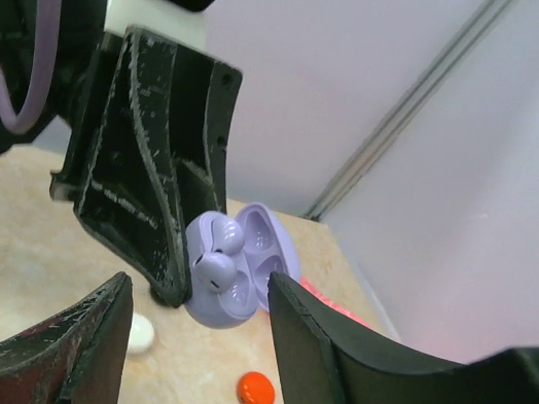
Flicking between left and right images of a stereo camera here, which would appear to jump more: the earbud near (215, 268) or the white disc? the earbud
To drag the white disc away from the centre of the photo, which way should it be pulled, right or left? left
